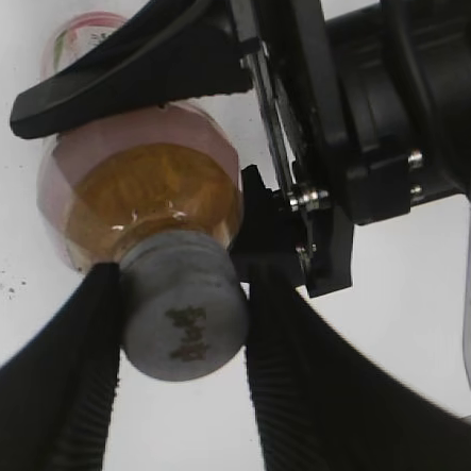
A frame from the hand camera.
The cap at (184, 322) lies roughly 1.3 cm from the fingertips.
